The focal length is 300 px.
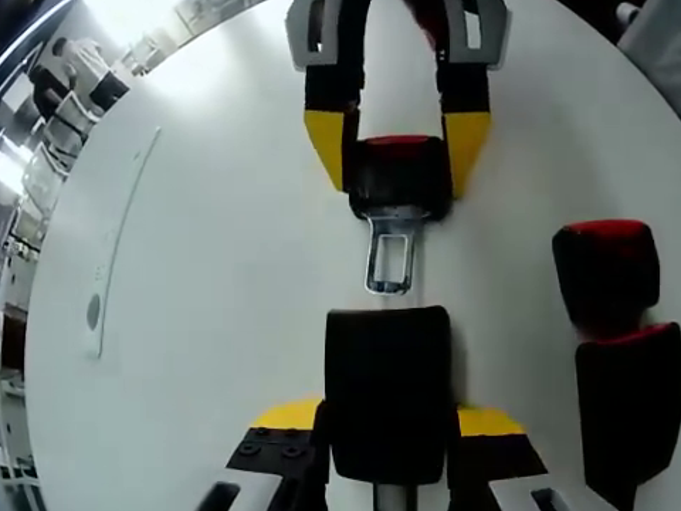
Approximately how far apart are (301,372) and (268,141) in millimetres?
164

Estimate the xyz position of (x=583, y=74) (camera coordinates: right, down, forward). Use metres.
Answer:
(0.190, -0.152, 0.149)

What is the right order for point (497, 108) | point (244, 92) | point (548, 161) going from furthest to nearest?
1. point (244, 92)
2. point (497, 108)
3. point (548, 161)

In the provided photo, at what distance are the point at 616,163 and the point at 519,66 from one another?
11.0 centimetres

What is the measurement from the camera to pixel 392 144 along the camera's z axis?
14.6 centimetres

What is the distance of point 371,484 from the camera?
11.0 centimetres

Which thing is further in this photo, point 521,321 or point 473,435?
point 521,321

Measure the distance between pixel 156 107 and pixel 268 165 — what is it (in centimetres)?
32.1

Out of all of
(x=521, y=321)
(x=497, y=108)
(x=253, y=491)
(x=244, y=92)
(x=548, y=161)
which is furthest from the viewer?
(x=244, y=92)

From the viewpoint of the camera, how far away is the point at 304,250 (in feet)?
0.54

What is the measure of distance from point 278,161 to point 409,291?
12.8 centimetres

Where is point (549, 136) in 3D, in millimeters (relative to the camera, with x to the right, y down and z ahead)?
(126, -75, 142)

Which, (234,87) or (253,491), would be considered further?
(234,87)

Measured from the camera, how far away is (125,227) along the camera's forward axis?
0.820 feet

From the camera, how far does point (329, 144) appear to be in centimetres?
14.4

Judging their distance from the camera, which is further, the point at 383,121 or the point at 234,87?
the point at 234,87

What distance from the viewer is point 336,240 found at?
0.16m

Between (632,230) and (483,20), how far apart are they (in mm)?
113

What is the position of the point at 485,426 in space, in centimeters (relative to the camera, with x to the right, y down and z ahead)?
(4.4, 5.4, 7.5)

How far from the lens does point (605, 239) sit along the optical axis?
3.52 inches

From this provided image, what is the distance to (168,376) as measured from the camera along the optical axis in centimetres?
16.8

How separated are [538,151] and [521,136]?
0.01 metres

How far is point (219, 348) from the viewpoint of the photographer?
0.16 m
